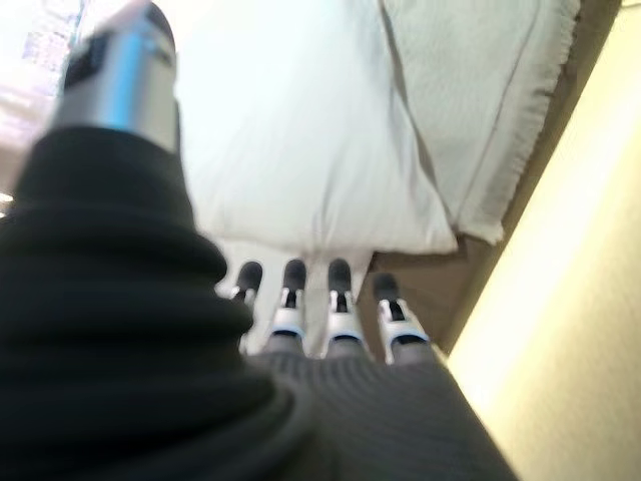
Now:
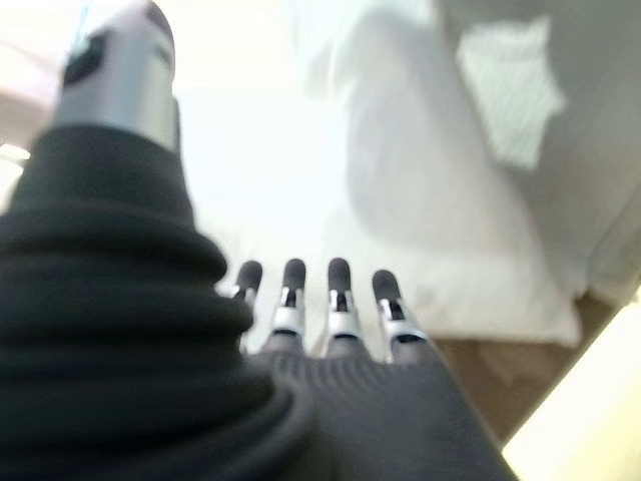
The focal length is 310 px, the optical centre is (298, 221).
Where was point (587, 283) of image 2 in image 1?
[464, 229]
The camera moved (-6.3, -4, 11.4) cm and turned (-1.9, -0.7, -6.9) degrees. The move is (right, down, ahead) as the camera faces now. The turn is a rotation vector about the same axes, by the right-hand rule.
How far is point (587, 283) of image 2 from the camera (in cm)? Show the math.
In image 1: (464, 229)
Lens distortion: too large to triangulate
Depth by eye ≈ 33.7 cm
